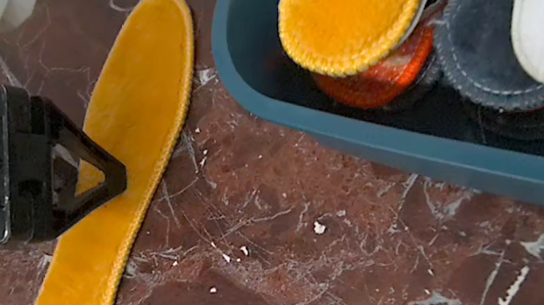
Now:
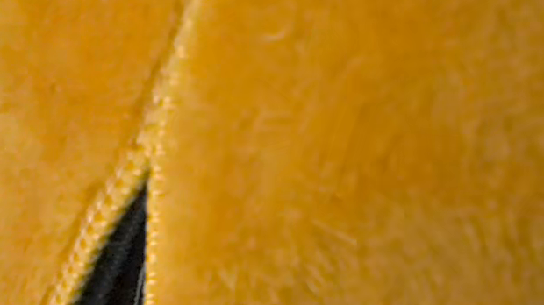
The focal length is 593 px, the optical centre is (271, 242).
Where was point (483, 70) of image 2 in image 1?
out of view
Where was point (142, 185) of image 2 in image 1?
out of view
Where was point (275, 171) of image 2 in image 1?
out of view
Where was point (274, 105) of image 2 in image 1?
out of view
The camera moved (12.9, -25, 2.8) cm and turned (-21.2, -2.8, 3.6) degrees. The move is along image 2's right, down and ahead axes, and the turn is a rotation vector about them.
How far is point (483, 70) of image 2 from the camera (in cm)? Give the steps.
Same point in image 1: out of view, so can't triangulate
Depth by eye ≈ 7.9 cm
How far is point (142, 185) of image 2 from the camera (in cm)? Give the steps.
Same point in image 1: out of view, so can't triangulate
Depth by eye ≈ 11.3 cm
